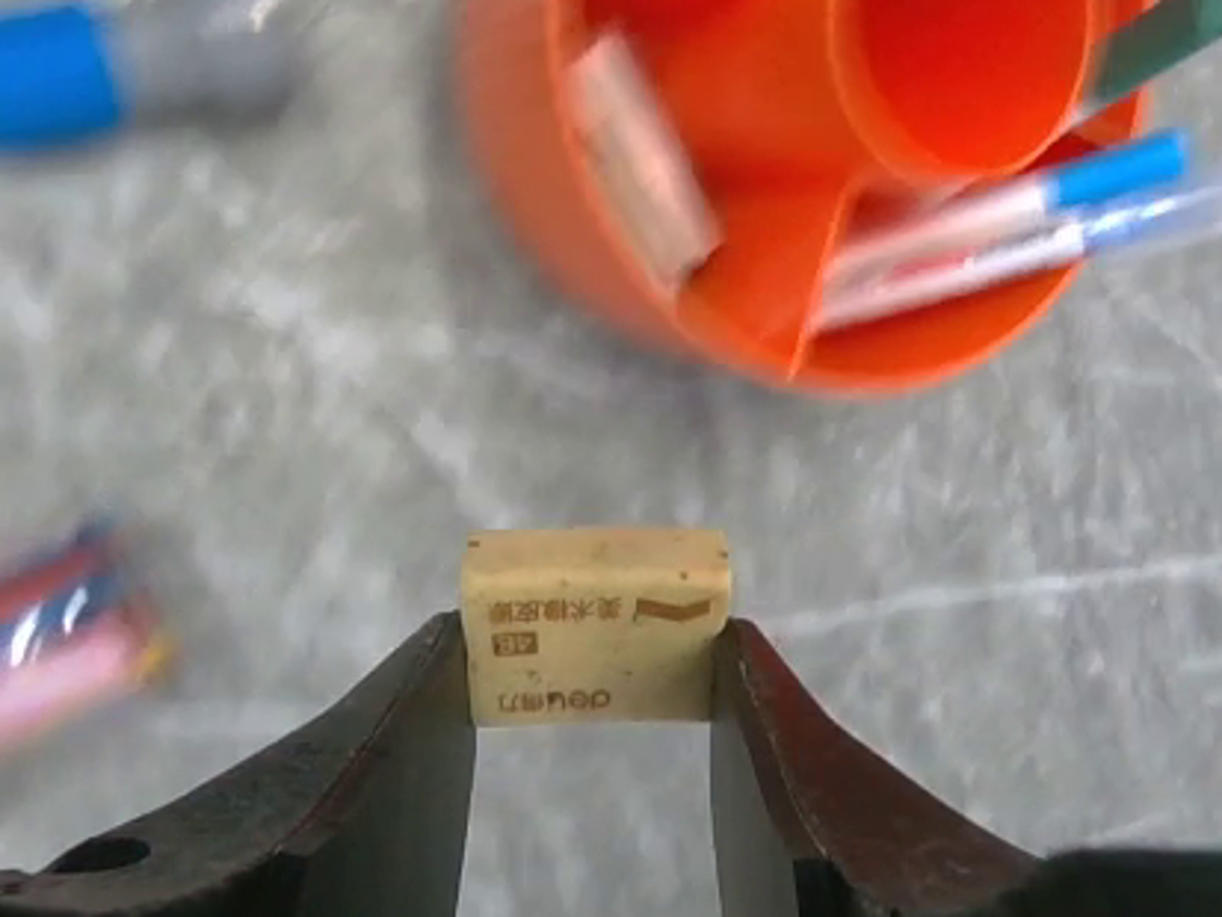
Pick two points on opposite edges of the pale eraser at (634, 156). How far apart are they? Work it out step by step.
Real span ≈ 5.5 cm
Edge pixels: (585, 47), (688, 273)
Span in pixels = √((688 − 585)² + (273 − 47)²) = 248 px
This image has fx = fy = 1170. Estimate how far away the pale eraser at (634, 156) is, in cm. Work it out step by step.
Distance = focal length × real span / span in pixels = 1170 × 5.5 / 248 = 25.9 cm
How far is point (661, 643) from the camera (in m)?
0.142
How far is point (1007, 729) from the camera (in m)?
0.431
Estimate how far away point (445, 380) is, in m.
0.311
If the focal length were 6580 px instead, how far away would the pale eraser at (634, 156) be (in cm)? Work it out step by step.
Distance = focal length × real span / span in pixels = 6580 × 5.5 / 248 = 145.9 cm
